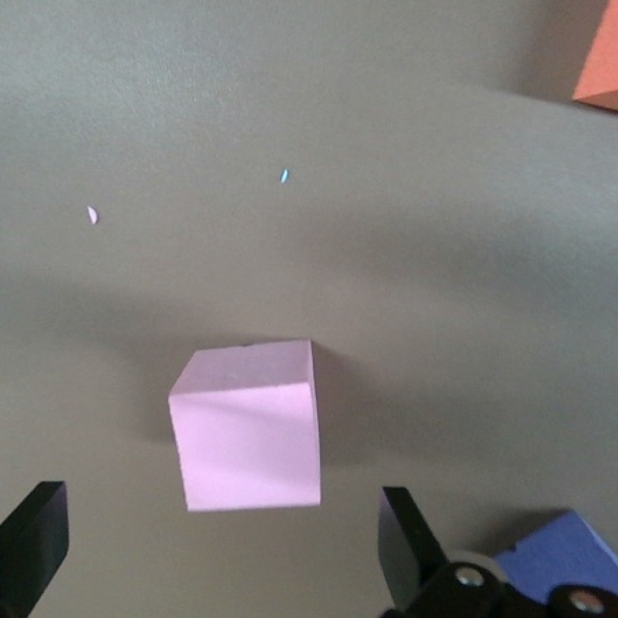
<question>In a pixel editor, which arrow, left or right, would you hold to drag a marker placed on the purple-blue block @ <563, 553> over to the pink block @ <242, 402>?</question>
<answer>Left.</answer>
<question>Nudge the purple-blue block @ <563, 553> a little rightward in the picture: are the pink block @ <242, 402> and the purple-blue block @ <563, 553> then closer together or further apart?</question>
<answer>Further apart.</answer>
